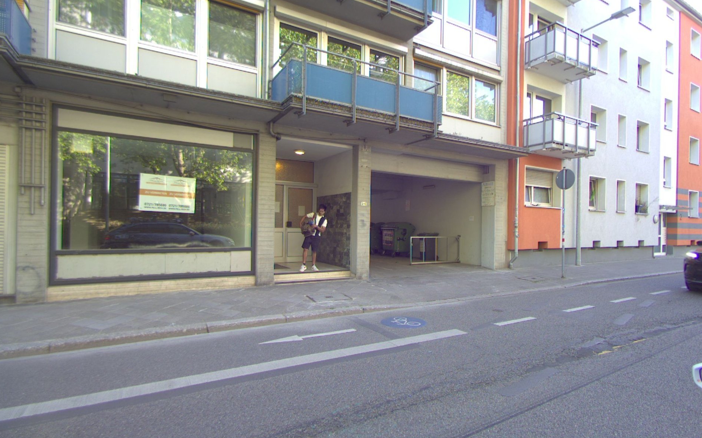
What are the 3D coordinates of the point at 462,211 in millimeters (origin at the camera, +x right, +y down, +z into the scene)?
(4104, -259, 13400)

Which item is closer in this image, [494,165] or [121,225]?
[494,165]

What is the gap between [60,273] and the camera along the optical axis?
6.57 m

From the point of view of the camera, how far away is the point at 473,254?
12895 mm

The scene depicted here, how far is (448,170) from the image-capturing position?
1181 centimetres

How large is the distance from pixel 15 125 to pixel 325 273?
6521 mm

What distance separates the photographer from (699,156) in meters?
20.2

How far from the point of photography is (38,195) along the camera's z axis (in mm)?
6338

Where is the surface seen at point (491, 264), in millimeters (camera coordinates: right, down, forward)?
(4640, 1438, 12025)

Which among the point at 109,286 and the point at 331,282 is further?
the point at 331,282

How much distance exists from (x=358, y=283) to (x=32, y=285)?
612 centimetres

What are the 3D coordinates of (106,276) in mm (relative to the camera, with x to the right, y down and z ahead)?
(-4558, 1035, 6884)

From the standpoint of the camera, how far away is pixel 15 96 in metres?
6.18

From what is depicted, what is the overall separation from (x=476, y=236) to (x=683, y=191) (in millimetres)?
15975

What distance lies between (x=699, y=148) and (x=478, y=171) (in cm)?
1709

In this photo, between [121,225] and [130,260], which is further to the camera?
[121,225]

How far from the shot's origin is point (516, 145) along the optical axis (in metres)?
11.2

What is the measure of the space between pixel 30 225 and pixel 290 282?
4782 millimetres

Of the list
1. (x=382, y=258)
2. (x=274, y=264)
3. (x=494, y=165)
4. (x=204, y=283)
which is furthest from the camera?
(x=382, y=258)

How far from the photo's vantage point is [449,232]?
45.7 feet

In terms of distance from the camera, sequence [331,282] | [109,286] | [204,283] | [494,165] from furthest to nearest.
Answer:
1. [494,165]
2. [331,282]
3. [204,283]
4. [109,286]

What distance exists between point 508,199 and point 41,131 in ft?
39.8

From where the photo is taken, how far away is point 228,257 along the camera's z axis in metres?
7.97
